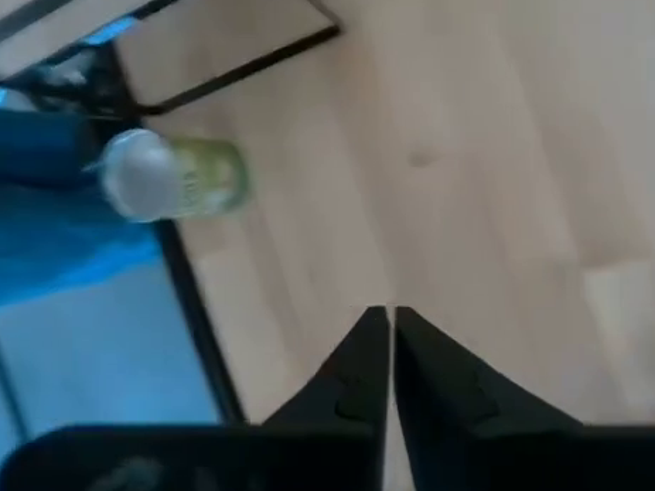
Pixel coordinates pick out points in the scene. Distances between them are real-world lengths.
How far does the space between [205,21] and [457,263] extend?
1.019 ft

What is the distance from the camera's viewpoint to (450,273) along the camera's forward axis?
36.2 cm

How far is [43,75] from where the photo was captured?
1.010 feet

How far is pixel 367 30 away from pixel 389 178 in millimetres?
120

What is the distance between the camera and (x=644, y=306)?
1.023ft

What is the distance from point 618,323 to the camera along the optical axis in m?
0.32

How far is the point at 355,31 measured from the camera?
36.4 cm

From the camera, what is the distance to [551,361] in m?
0.34

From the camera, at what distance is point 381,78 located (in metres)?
0.36

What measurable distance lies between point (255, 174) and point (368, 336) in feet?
1.16

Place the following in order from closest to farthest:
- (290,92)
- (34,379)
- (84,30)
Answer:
(84,30) → (290,92) → (34,379)

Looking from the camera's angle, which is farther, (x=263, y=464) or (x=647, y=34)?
(x=647, y=34)

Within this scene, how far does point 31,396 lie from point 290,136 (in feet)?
6.50

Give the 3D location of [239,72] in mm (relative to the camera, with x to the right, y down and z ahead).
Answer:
(-78, -154, 408)

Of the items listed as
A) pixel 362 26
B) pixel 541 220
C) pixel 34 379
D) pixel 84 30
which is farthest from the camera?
pixel 34 379

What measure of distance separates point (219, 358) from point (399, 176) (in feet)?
0.84

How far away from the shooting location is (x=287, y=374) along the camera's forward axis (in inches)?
17.11

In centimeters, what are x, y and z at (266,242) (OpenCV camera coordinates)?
(-5.6, -0.3, 42.4)

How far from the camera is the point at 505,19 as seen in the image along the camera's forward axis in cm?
32.1

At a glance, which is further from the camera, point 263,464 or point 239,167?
point 239,167

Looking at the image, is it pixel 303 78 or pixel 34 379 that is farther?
pixel 34 379

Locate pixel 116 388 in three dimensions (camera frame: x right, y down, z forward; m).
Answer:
(-0.758, 0.515, 1.675)
